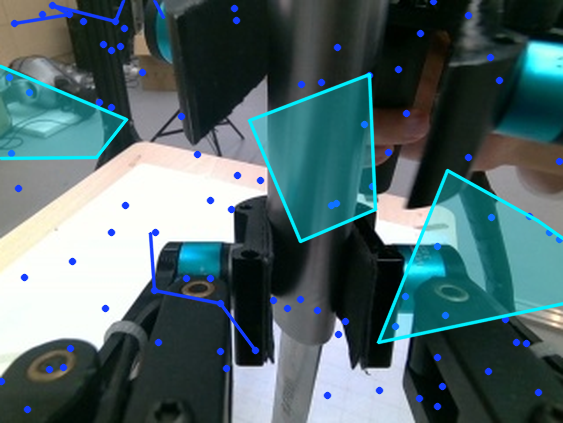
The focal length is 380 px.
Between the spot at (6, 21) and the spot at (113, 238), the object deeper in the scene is the spot at (6, 21).
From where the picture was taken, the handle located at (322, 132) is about 6.9 centimeters away.
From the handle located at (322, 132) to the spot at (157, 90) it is 276.9 centimeters.
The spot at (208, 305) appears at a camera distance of 6.4 centimeters.
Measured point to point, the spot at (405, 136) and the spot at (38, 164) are 199.7 centimeters apart.
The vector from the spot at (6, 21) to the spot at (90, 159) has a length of 128.6 centimeters.
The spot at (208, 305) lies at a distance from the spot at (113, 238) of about 47.3 centimeters.
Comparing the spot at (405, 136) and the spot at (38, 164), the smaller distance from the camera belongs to the spot at (405, 136).
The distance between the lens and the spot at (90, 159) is 180.6 centimeters.
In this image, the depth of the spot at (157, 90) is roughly 257.4 centimeters.
